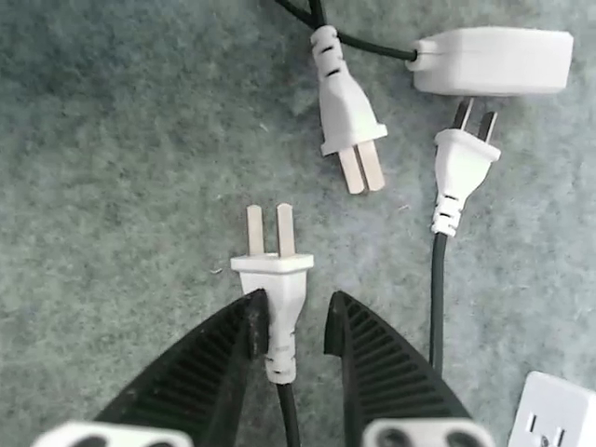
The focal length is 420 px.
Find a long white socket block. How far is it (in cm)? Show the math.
Location: (494, 60)
Edge pixels: (414, 60), (571, 60)
Size in pixels = 571 - 414 = 157 px
Real size ~ 5.5 cm
Depth = focal length * real size / size in pixels = 420 * 5.5 / 157 = 14.7 cm
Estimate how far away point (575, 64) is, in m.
0.19
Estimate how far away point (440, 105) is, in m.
0.16
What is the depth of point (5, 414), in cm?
10.8
